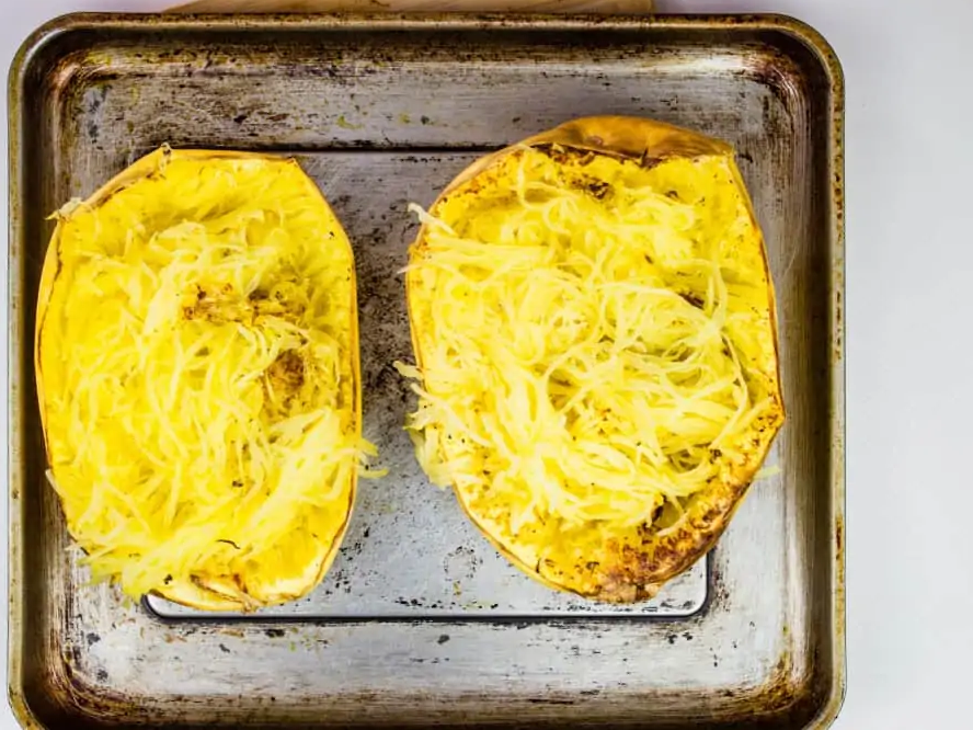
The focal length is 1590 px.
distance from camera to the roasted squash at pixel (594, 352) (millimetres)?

About 630 millimetres

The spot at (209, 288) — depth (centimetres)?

About 63.6 centimetres

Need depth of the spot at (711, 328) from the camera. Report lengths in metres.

About 0.623 metres

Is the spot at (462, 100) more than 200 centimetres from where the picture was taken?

No

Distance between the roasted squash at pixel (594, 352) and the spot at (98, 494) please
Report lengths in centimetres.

About 20.5 centimetres

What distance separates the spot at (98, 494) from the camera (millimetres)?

About 631 millimetres

